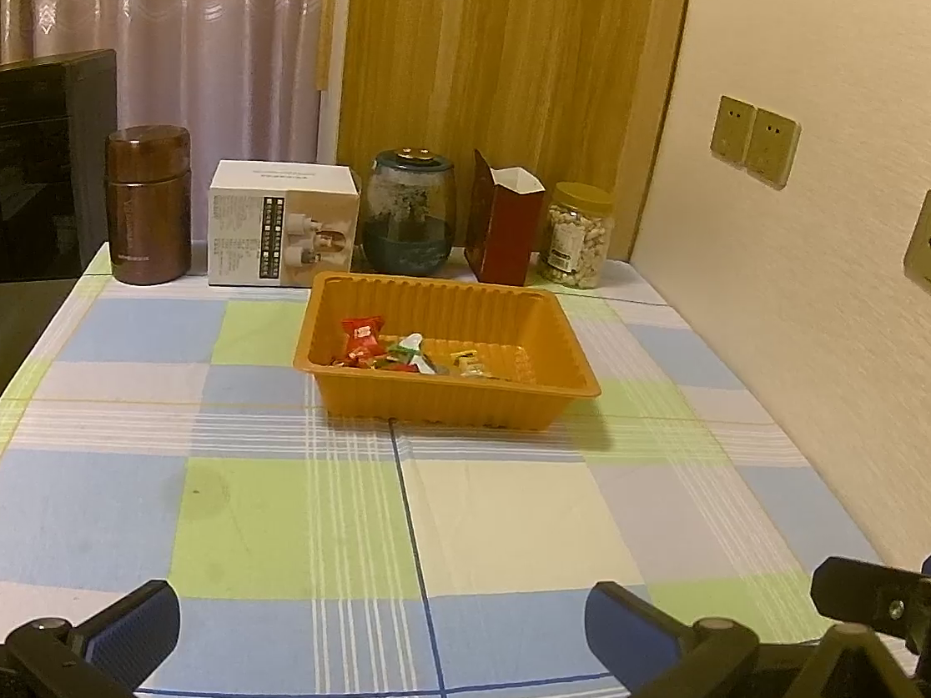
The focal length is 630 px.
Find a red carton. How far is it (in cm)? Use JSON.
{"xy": [501, 228], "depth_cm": 79.0}
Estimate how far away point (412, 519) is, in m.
0.48
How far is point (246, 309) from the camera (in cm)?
72.4
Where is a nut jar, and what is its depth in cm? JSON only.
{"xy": [578, 235], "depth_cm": 82.6}
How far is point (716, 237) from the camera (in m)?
0.75
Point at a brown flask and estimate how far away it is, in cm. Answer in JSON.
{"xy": [146, 203], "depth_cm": 69.2}
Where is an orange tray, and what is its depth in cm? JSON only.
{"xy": [553, 399], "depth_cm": 54.7}
